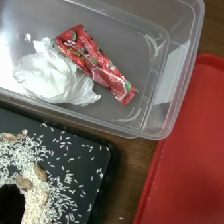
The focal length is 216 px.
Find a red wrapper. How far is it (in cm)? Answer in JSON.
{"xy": [99, 63], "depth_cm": 31.8}
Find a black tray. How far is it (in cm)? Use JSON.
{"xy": [80, 173], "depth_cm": 31.6}
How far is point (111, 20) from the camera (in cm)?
34.1
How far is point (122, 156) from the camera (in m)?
0.330
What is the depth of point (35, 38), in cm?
32.0
